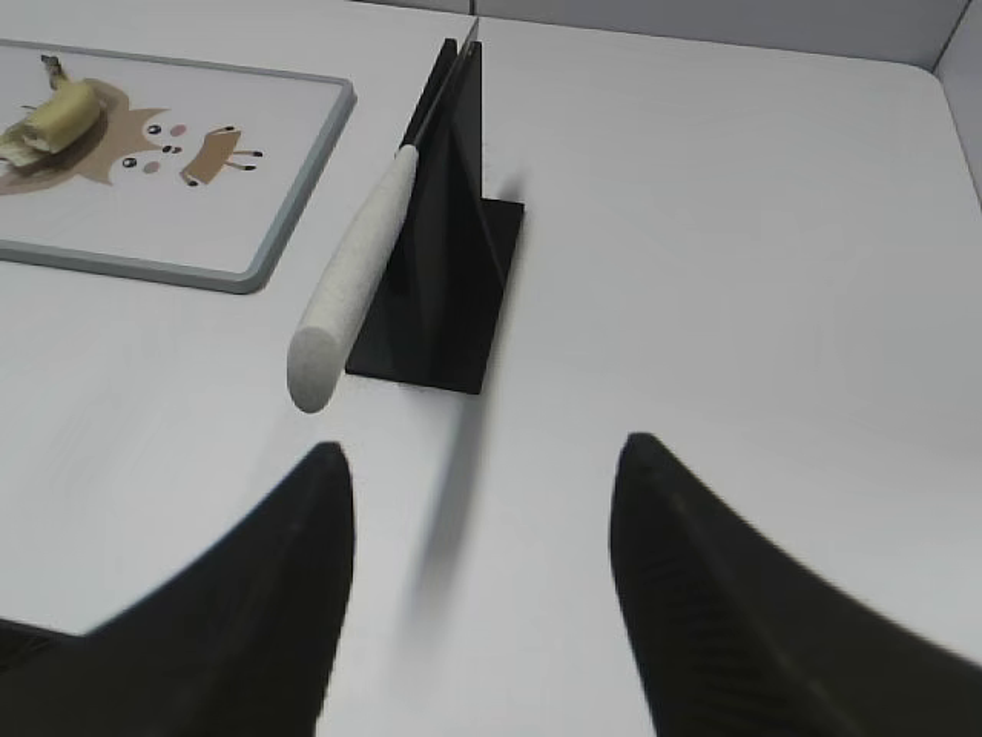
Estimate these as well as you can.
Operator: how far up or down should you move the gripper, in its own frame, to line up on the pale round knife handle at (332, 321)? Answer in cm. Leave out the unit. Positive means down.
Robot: 2.8
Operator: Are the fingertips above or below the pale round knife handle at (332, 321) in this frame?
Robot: below
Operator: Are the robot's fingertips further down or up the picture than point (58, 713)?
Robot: up
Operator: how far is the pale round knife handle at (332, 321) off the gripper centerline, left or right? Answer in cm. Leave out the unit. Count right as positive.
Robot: -5.1
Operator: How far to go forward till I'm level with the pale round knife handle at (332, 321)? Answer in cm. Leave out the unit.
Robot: 14.0
